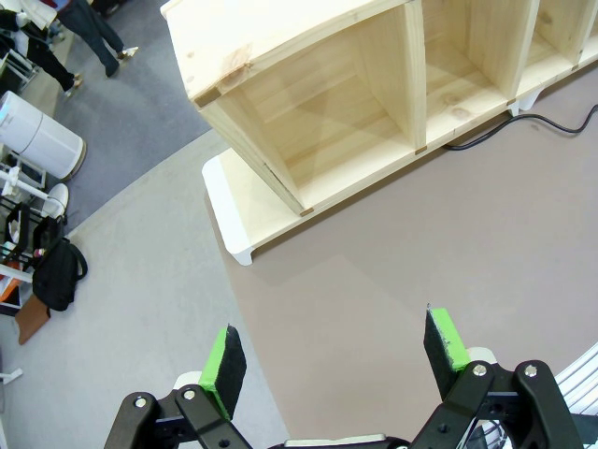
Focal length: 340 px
distance camera to the surface at (173, 186):
1.71 metres
depth order the surface at (60, 324) vs the surface at (440, 104) - farther:
the surface at (60, 324)
closer to camera (the surface at (123, 368) vs the surface at (58, 127)):
the surface at (123, 368)
nearer the camera, the surface at (101, 255) or the surface at (385, 207):
the surface at (385, 207)
